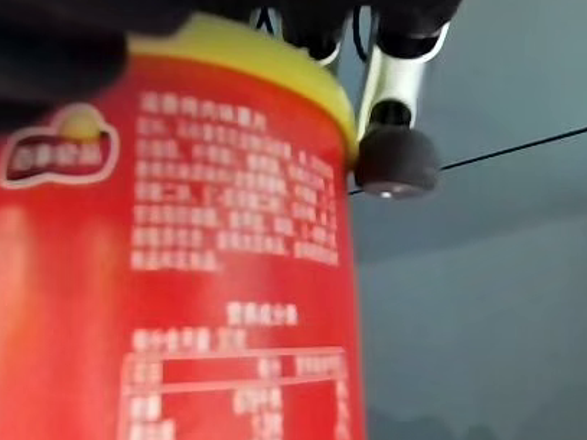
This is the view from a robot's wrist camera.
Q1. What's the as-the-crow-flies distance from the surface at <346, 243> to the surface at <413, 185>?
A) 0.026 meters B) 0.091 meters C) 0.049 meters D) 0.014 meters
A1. A)

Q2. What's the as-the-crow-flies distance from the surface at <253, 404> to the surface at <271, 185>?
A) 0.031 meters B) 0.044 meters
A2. A)

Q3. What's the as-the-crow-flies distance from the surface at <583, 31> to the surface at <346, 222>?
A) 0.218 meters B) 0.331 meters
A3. A)

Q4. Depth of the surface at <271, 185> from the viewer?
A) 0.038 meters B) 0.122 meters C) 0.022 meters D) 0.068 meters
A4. D)

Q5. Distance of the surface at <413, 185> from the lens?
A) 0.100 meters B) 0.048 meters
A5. A)

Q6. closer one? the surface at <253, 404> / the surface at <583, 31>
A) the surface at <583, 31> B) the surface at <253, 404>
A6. B)

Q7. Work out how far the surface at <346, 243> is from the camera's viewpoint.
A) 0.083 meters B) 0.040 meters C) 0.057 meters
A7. A)

